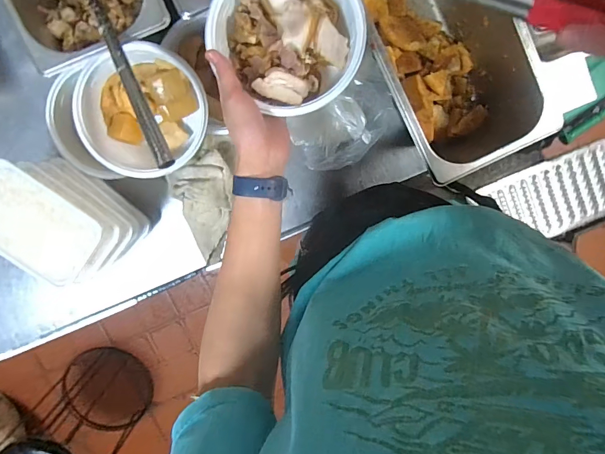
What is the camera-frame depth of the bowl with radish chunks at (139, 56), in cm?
53.1
